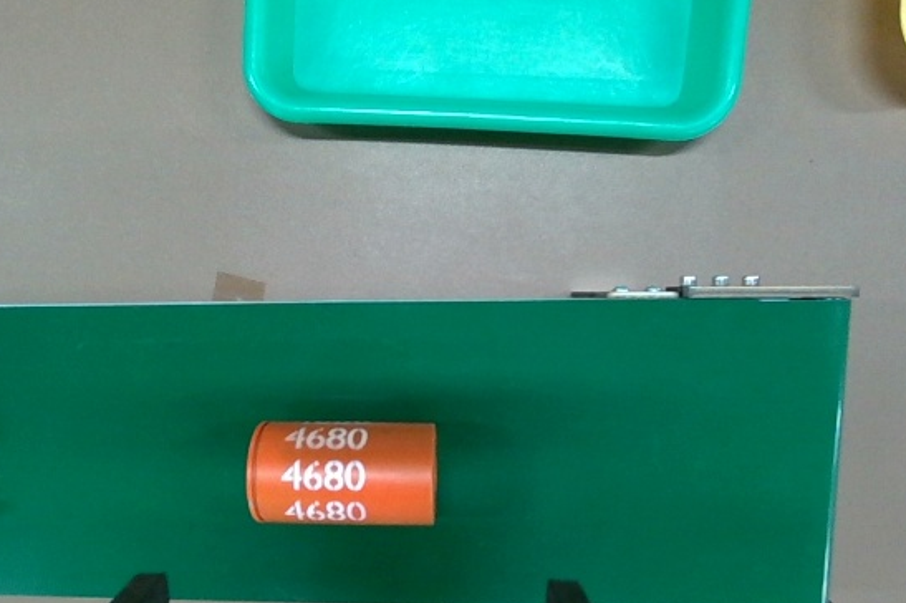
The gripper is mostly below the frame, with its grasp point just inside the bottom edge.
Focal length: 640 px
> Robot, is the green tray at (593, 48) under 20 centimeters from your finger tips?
No
